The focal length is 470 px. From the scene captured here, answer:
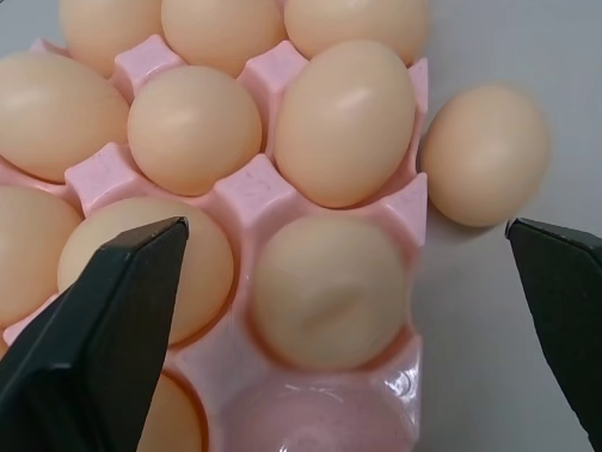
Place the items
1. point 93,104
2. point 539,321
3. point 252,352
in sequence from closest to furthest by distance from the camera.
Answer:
point 539,321 < point 252,352 < point 93,104

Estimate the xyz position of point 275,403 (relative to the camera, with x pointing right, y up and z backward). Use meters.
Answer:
(-0.006, -0.043, -0.116)

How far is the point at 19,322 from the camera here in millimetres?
116

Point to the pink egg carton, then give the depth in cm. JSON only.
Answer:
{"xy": [262, 188], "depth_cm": 12.7}

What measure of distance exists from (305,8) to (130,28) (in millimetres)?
59

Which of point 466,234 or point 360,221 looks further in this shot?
point 466,234

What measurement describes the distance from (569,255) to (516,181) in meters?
0.063

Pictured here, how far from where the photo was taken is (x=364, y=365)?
0.372 feet

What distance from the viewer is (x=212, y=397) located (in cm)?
10.8

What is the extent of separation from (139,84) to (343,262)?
0.294 ft

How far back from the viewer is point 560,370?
8.3 centimetres

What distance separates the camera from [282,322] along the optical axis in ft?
0.352

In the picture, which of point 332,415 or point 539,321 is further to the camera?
point 332,415

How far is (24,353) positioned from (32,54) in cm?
11.5

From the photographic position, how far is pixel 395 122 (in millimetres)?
128

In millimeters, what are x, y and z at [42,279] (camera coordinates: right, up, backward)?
(-64, -13, -117)

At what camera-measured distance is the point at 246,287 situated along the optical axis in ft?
0.401

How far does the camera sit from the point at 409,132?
0.132 m
